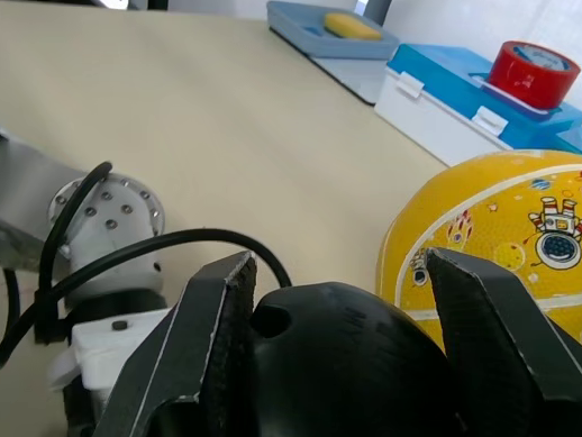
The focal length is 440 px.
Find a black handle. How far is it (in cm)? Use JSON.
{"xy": [355, 410], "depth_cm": 6.8}
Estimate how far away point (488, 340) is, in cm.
7.0
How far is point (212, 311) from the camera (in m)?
0.072
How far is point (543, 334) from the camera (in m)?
0.064
